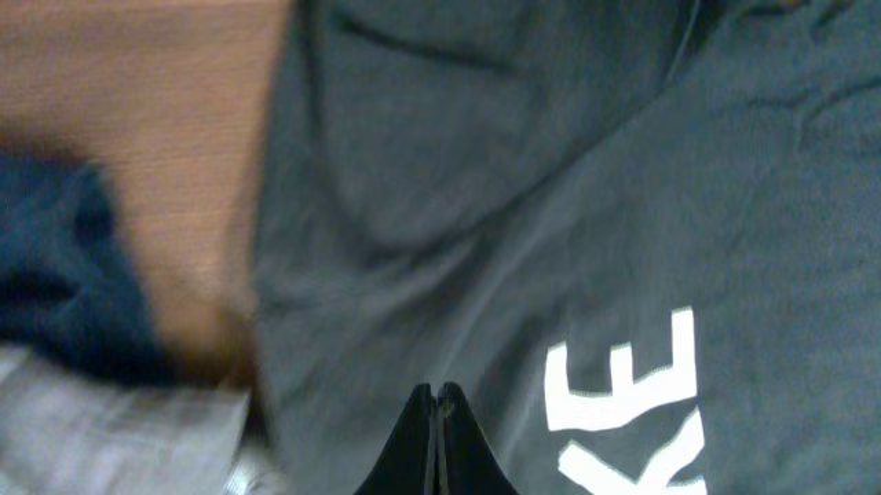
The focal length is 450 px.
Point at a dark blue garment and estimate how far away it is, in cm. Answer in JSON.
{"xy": [75, 314], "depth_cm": 17.2}
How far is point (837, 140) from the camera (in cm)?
21.9
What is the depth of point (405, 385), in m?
0.22
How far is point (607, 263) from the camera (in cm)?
21.8
